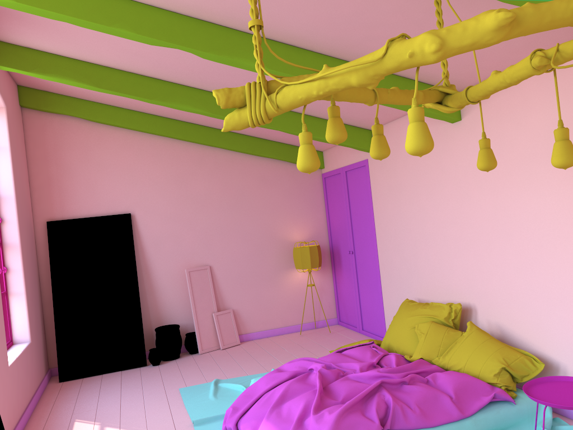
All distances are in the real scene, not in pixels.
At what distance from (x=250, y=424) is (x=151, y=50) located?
3670mm

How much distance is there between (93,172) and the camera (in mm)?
7321

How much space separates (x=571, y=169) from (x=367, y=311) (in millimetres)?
4097

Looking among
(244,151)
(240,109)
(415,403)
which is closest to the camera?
(240,109)

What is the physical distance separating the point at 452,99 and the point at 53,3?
10.1ft

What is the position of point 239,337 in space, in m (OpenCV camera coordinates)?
(-0.75, 1.86, 7.89)

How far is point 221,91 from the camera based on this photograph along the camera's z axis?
215 centimetres

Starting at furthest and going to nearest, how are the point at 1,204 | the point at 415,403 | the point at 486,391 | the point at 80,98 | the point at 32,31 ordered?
the point at 80,98 > the point at 1,204 > the point at 32,31 > the point at 486,391 > the point at 415,403

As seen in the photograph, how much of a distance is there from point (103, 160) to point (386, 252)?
4323mm

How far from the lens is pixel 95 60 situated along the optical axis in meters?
5.49

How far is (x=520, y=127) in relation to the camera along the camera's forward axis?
13.9 ft

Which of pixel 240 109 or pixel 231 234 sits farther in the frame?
pixel 231 234

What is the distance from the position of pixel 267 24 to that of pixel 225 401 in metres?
3.76

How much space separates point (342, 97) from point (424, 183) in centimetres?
354

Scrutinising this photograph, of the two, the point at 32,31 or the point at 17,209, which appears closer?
the point at 32,31

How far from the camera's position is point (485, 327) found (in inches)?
193

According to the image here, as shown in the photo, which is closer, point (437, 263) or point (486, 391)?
point (486, 391)

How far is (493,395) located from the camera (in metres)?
3.94

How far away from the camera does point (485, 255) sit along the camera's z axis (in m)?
4.81

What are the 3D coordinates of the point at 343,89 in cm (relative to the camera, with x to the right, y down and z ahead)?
(22, -51, 192)

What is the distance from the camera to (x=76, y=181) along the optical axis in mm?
7243

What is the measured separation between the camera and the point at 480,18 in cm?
160

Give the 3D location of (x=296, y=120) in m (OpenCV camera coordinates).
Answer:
(0.13, -1.28, 6.34)
